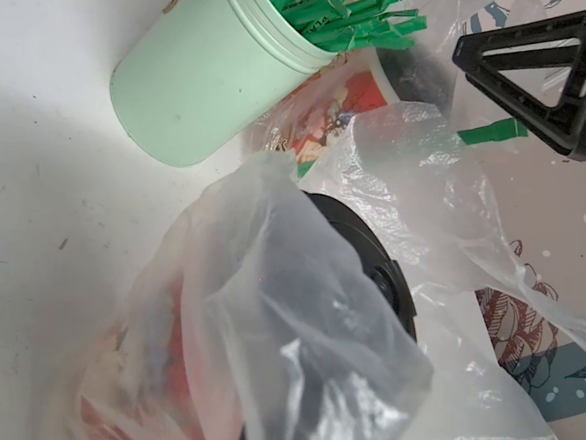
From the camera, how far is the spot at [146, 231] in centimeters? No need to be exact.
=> 34 centimeters.
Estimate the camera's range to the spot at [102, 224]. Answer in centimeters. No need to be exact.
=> 31 centimeters.
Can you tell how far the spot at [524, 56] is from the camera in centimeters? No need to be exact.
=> 28 centimeters.
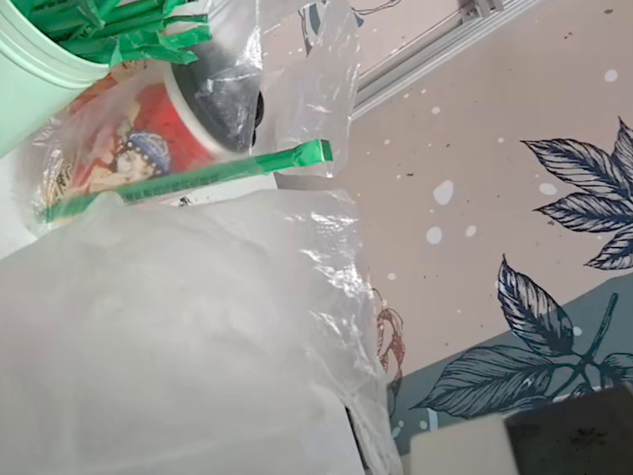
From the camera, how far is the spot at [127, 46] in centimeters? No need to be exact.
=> 30 centimeters.
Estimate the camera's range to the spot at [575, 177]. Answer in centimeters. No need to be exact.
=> 77 centimeters.
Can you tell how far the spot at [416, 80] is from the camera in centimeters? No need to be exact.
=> 94 centimeters.
